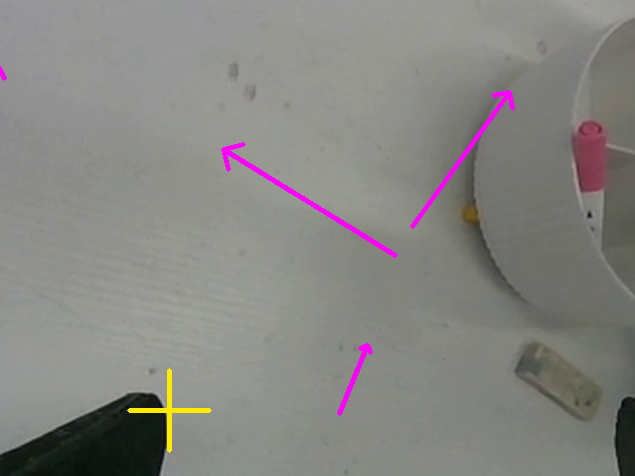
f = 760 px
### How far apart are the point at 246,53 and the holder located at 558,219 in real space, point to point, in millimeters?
159 millimetres

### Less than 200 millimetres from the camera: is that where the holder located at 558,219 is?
no

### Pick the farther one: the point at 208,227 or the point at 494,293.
the point at 494,293

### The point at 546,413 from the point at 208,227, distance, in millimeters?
209 millimetres

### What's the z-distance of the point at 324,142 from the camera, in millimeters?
369 millimetres

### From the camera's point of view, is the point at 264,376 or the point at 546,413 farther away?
the point at 546,413

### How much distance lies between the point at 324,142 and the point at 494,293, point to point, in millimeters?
120 millimetres

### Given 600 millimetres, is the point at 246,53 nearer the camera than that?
yes

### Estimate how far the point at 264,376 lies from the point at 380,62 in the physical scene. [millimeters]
166 millimetres

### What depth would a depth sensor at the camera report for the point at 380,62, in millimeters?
388 millimetres

